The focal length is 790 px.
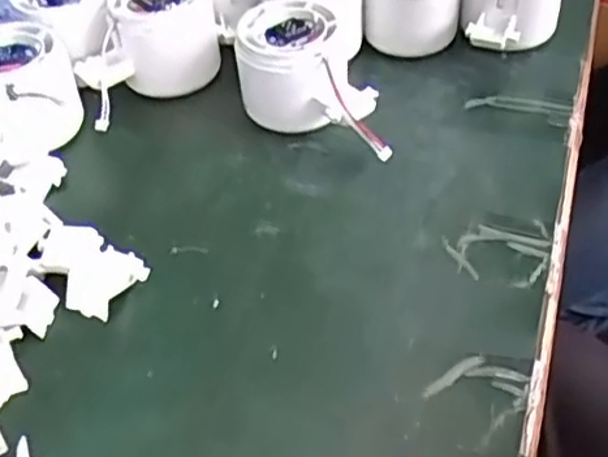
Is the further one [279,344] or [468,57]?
[468,57]

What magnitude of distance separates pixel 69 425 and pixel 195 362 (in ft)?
0.180

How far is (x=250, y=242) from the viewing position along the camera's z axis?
1.244 ft

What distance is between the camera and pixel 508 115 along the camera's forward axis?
1.427ft

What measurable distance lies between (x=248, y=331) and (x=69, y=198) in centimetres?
13.2

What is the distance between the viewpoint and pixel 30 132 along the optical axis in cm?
40.6

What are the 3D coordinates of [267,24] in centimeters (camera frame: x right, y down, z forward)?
(-1.9, -10.7, 41.7)

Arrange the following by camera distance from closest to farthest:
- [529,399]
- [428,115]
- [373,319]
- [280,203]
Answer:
[529,399] → [373,319] → [280,203] → [428,115]

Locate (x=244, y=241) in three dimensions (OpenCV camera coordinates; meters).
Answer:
(-0.029, 0.006, 0.380)

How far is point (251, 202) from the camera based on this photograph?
393 mm

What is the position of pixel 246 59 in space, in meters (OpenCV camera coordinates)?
(-0.029, -0.087, 0.409)

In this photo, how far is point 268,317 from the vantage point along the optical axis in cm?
34.7

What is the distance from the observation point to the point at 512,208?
0.380 m

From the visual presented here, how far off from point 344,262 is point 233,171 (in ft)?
0.282

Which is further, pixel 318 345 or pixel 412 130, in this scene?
pixel 412 130

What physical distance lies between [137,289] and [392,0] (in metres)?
0.221

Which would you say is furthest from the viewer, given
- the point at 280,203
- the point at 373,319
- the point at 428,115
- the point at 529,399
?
the point at 428,115

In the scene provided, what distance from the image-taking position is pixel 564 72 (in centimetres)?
44.9

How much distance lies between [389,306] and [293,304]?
4.3cm

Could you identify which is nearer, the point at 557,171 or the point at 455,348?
the point at 455,348

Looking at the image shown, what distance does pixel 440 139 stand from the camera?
1.370 feet

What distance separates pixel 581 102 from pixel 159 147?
0.767 ft

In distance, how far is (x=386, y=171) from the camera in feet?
1.301
